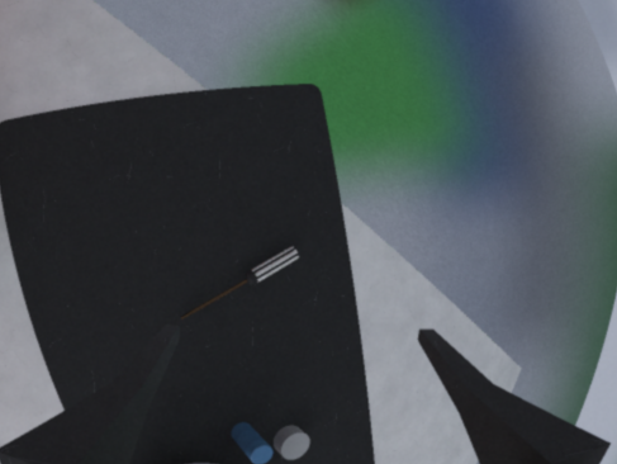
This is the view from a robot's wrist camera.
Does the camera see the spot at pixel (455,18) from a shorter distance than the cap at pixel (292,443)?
nope

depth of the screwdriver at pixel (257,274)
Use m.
Depth: 0.424 m.

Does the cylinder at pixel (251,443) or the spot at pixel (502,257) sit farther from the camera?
The spot at pixel (502,257) is deeper.

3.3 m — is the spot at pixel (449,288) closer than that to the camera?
yep

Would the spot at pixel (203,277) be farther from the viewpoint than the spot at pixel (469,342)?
nope

